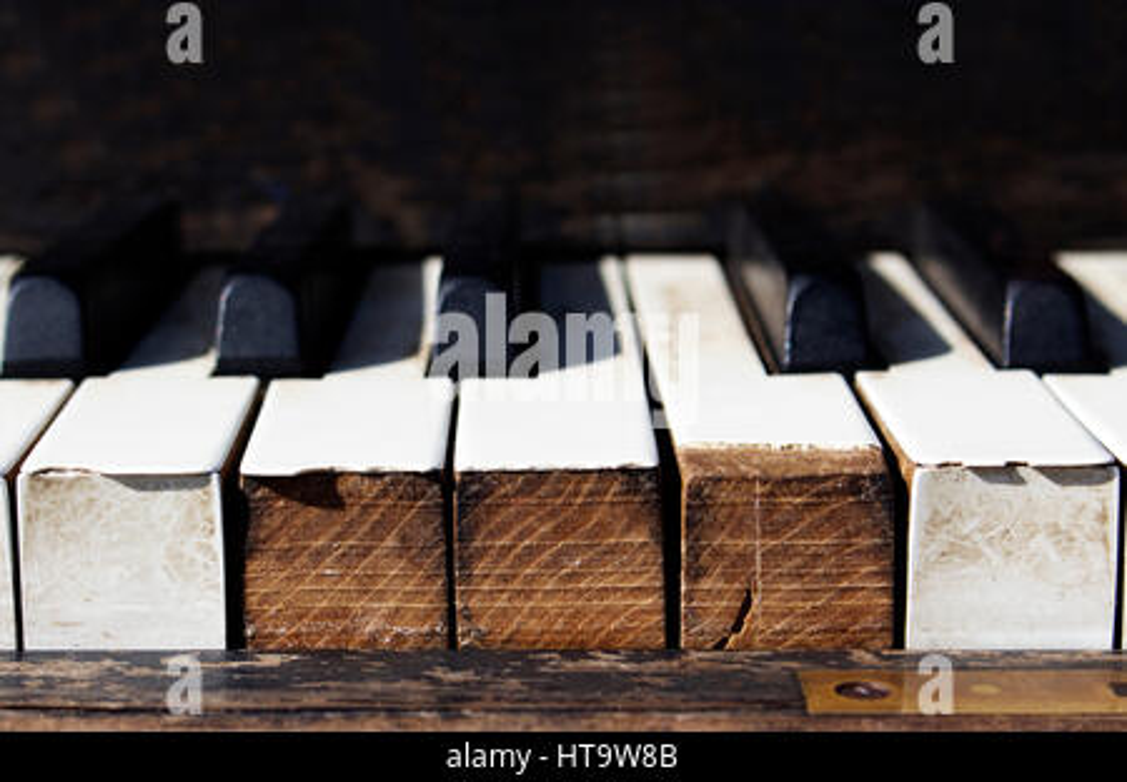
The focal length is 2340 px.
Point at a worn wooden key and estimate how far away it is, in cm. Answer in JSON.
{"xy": [559, 482], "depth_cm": 27.9}
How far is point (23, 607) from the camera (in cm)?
28.4
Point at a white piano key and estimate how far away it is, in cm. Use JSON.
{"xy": [988, 487], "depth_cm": 27.9}
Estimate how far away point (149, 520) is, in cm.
28.0
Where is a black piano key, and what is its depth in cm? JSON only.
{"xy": [1000, 286], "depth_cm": 32.8}
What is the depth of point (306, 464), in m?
0.280
